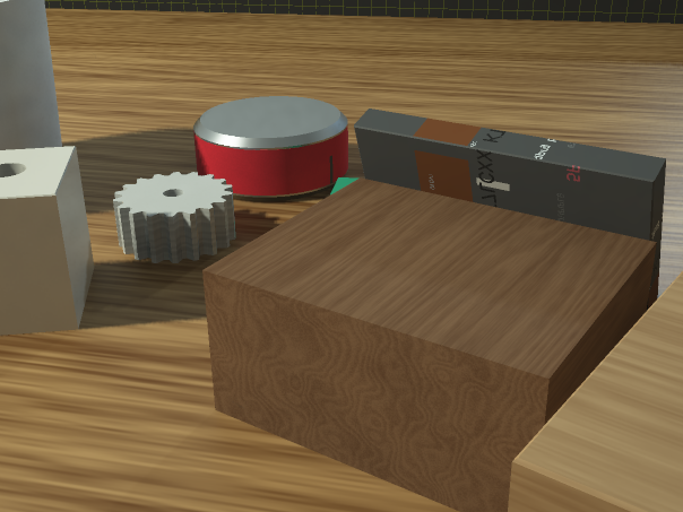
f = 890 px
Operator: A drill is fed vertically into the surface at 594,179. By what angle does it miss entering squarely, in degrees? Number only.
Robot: 72
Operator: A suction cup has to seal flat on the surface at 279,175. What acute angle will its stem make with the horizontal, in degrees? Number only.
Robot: 0
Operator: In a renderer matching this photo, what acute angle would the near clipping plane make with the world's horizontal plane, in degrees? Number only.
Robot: 64
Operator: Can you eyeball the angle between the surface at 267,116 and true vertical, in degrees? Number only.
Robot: 90
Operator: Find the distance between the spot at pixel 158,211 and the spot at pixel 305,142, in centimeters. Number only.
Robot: 9.4
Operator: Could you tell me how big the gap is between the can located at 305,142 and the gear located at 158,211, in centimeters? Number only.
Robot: 2.2
